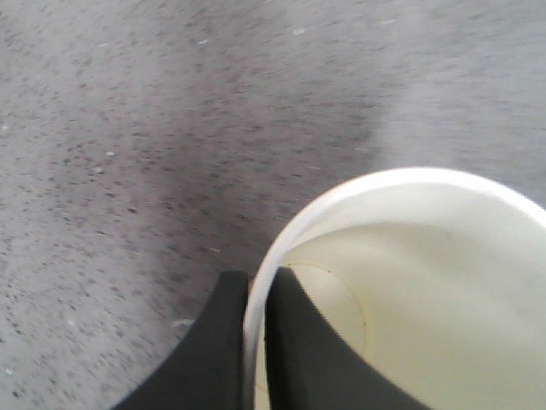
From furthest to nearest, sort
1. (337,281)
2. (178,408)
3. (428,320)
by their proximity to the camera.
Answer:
(337,281), (428,320), (178,408)

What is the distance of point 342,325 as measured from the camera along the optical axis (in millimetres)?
216

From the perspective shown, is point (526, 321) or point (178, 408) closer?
point (178, 408)

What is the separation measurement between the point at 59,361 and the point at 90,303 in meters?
0.028

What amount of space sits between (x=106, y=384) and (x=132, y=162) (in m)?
0.104

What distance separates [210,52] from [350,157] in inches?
3.71

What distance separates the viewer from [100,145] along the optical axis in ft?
0.800

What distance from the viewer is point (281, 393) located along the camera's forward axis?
0.289ft

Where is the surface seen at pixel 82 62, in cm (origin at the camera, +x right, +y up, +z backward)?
(-10.0, 7.5, -25.2)

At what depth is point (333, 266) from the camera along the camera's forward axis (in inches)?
8.13

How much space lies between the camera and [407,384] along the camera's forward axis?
0.562 ft

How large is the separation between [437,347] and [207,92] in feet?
0.544

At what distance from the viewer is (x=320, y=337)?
0.087 meters

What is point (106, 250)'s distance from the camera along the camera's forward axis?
234mm

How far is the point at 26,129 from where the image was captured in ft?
0.793

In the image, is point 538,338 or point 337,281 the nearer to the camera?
point 538,338

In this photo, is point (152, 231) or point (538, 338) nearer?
point (538, 338)

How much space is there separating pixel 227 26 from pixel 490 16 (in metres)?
0.150

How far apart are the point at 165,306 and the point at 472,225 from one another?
15.2 centimetres

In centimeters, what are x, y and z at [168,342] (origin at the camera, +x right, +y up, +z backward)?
(-4.8, -6.3, -22.8)

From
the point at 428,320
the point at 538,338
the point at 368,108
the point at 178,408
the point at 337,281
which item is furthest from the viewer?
the point at 368,108

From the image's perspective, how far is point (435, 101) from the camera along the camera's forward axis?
26.7 cm

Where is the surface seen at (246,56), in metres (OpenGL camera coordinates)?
(-0.014, 0.081, -0.262)
